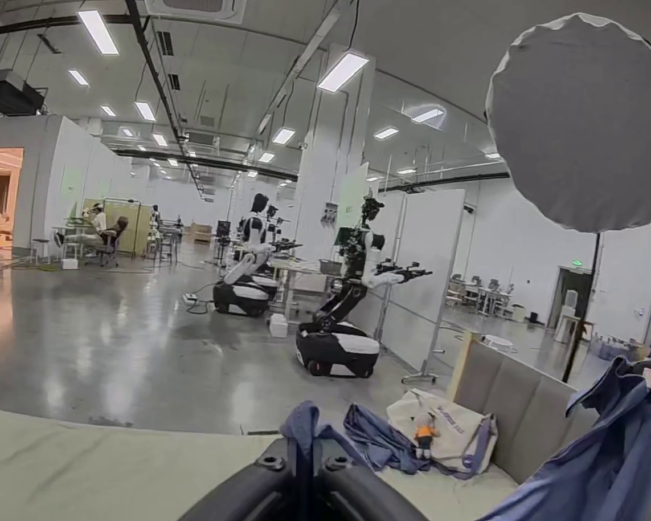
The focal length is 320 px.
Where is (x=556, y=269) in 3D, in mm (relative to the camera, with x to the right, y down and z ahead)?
(6426, 56, 7601)

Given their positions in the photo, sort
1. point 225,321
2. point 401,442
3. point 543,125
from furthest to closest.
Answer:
point 225,321 > point 543,125 > point 401,442

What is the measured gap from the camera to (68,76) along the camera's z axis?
4833 mm

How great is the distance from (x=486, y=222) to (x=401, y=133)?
143.65 inches

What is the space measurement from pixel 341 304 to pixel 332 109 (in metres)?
4.867

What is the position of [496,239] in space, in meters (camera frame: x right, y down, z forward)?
(5.027, -0.742, 8.756)

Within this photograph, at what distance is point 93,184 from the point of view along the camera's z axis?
19.964 ft

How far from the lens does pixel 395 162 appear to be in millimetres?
8520

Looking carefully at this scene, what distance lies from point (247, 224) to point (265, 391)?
7.550 feet

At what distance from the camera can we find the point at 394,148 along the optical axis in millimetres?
8265

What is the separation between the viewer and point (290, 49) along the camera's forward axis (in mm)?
5753

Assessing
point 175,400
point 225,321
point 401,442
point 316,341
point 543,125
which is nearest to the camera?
point 401,442

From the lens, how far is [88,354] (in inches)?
78.32

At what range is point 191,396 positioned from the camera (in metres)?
1.825

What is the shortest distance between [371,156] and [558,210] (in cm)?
757.3

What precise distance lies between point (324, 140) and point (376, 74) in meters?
2.180

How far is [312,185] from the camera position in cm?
613.9

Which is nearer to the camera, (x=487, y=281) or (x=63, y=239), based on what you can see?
(x=63, y=239)

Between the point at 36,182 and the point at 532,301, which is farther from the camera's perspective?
the point at 532,301

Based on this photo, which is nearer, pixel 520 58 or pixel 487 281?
pixel 520 58

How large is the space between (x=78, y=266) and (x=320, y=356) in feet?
17.398

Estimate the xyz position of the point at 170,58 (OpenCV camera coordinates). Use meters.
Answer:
(-3.369, -4.717, 5.930)

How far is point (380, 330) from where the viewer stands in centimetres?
366.2
